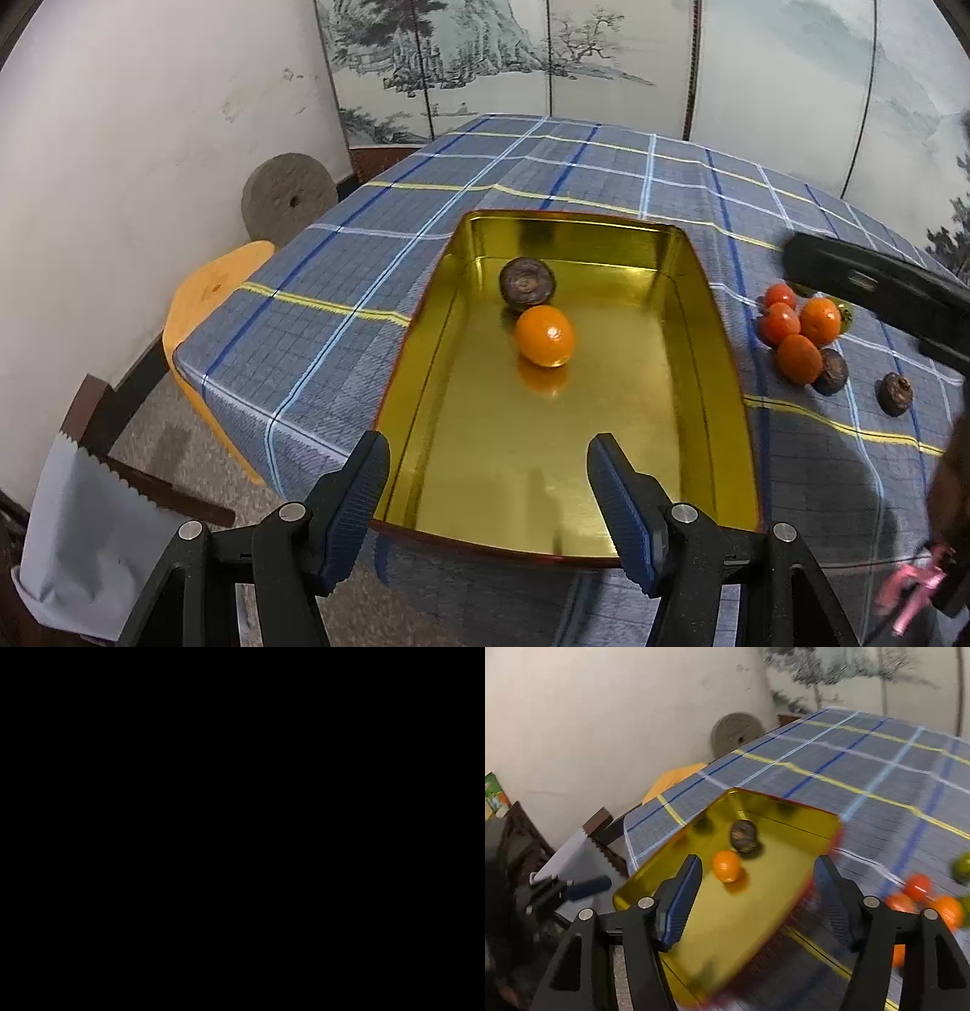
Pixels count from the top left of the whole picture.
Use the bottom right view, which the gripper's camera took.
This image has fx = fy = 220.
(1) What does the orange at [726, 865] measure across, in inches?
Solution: about 1.3 inches
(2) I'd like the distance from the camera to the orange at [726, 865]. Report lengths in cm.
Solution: about 23.6 centimeters
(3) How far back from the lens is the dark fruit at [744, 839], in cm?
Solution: about 27.0 centimeters
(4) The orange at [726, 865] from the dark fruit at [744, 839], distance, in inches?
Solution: about 1.8 inches
